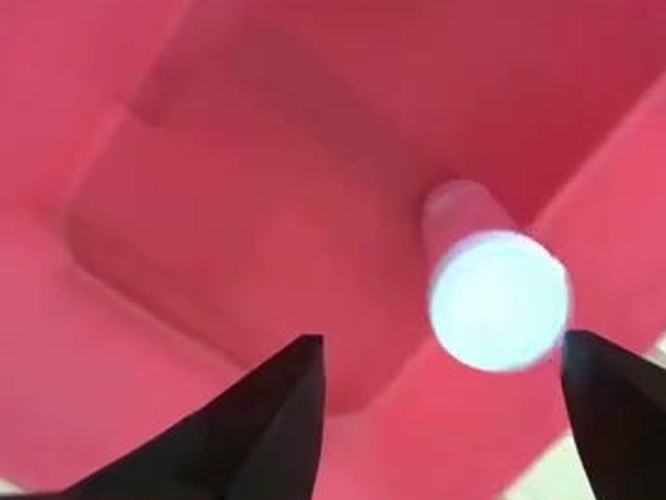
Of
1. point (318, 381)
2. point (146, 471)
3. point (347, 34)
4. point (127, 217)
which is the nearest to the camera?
point (146, 471)

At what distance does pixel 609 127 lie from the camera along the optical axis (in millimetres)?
152

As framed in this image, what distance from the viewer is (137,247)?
17.9 cm

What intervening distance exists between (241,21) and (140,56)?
2.8 centimetres

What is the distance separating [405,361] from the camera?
177 millimetres

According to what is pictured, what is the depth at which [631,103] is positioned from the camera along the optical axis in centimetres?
15.0

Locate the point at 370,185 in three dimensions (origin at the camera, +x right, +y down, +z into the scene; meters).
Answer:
(0.011, -0.018, 0.167)

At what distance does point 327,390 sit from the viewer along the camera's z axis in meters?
0.184

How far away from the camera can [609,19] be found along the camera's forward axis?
0.480 feet

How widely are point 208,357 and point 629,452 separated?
0.132 meters

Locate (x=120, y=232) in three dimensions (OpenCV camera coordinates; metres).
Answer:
(-0.059, -0.005, 0.178)

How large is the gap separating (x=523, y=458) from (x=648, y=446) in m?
0.043

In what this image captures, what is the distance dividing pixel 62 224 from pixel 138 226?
21mm

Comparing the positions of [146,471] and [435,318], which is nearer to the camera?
[146,471]

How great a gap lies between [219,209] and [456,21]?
80 millimetres

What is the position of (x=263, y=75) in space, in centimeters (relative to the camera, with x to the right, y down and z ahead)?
(-1.7, -4.5, 16.1)

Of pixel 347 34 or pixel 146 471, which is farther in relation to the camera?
pixel 347 34

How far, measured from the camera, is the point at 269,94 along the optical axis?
6.39 inches

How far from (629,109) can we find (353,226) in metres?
0.079

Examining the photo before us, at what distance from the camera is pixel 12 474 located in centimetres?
12.5

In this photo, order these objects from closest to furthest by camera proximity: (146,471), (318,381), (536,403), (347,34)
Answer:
(146,471) → (318,381) → (536,403) → (347,34)

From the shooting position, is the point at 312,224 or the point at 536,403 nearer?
the point at 536,403

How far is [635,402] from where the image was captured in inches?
3.02
